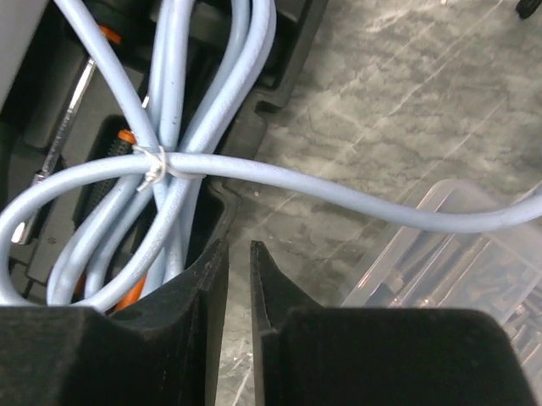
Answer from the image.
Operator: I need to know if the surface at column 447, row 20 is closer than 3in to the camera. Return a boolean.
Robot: False
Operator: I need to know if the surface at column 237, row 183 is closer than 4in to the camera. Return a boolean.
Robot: False
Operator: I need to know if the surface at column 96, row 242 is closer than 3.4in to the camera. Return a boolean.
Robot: False
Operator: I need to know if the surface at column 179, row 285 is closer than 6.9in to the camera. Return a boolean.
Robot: True
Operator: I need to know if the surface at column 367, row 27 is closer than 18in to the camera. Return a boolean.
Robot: True
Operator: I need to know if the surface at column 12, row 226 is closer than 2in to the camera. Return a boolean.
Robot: False
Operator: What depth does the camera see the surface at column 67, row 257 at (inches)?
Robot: Approximately 6in.
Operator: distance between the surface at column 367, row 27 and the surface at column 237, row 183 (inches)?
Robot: Approximately 4in.
